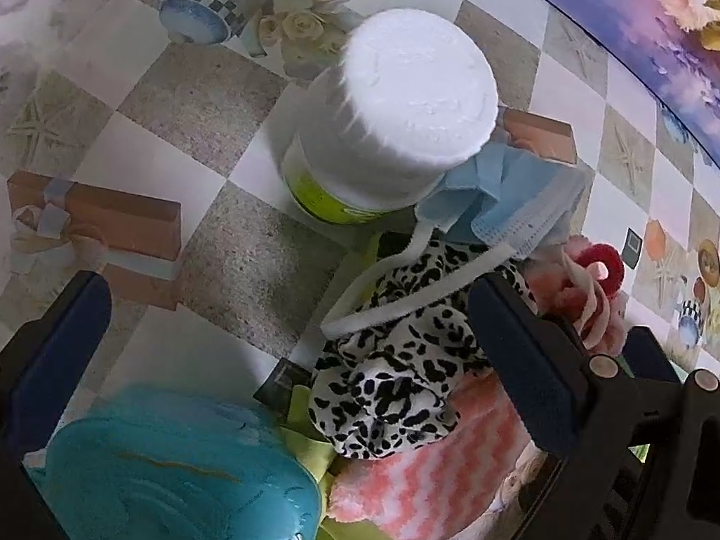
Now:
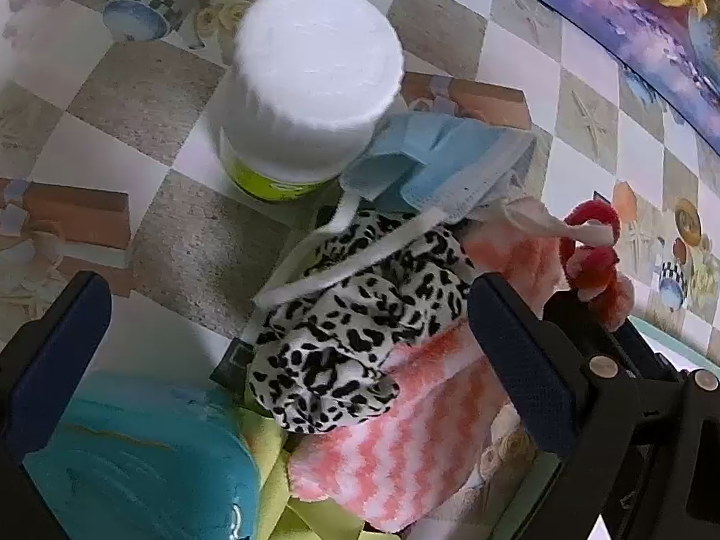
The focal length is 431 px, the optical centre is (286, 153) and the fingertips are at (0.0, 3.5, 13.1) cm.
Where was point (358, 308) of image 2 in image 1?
[431, 339]
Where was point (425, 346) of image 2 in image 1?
[486, 376]
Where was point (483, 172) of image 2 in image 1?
[543, 210]
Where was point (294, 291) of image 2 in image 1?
[367, 319]
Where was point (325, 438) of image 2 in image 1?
[377, 462]
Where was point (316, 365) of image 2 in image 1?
[388, 394]
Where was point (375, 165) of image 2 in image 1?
[450, 197]
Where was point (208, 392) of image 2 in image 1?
[254, 412]
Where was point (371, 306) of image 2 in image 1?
[442, 337]
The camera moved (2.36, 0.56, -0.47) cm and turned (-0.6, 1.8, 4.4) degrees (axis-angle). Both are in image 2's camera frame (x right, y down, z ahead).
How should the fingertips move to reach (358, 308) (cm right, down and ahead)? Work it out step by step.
Match in image 1: (431, 339)
Lens distortion: too large to triangulate
Estimated depth ≈ 13.3 cm
Right of the camera ≈ 2.4 cm
Down from the camera ≈ 5.1 cm
From the fingertips = (right, down, depth) - fingertips = (2.4, 5.1, 13.3) - (0.0, 3.5, 13.1) = (2.4, 1.6, 0.2) cm
Is that point where the fingertips would close? maybe
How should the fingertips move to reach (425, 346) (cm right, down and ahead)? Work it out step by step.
Match in image 1: (486, 376)
Lens distortion: too large to triangulate
Estimated depth ≈ 14.2 cm
Right of the camera ≈ 5.1 cm
Down from the camera ≈ 7.2 cm
From the fingertips = (right, down, depth) - fingertips = (5.1, 7.2, 14.2) - (0.0, 3.5, 13.1) = (5.1, 3.7, 1.1) cm
Is that point where the fingertips would close? no
